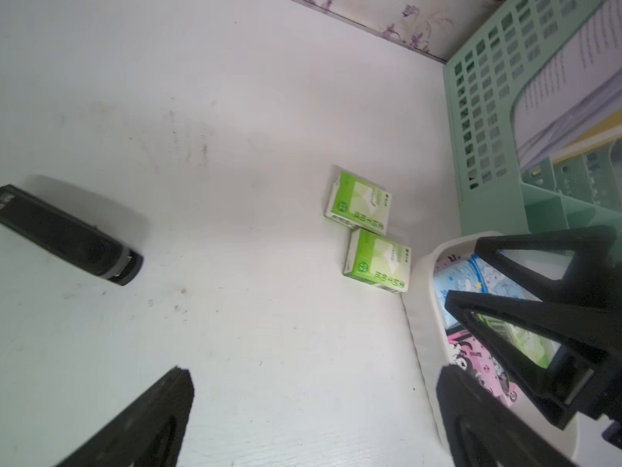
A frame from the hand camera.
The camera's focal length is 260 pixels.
Depth estimate for the spot at pixel (x=62, y=141), please.
Answer: About 10 inches
Depth estimate for the spot at pixel (x=187, y=355), please.
Answer: About 10 inches
Compared with the spot at pixel (x=421, y=177), is the spot at pixel (x=18, y=68) farther from the camera? Answer yes or no.
Answer: No
distance from camera to the spot at pixel (x=173, y=449)?
Answer: About 3 inches
